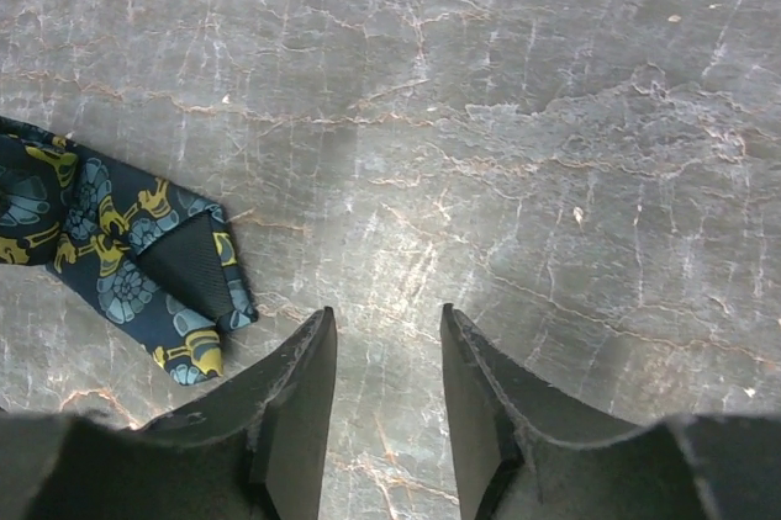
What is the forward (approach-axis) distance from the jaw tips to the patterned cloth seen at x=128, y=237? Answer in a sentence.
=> The remaining forward travel before the fingers are even with the patterned cloth seen at x=128, y=237 is 93 mm.
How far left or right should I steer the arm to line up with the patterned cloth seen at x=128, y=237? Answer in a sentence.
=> The arm's lateral step to align the jaws with the patterned cloth seen at x=128, y=237 is 129 mm left.
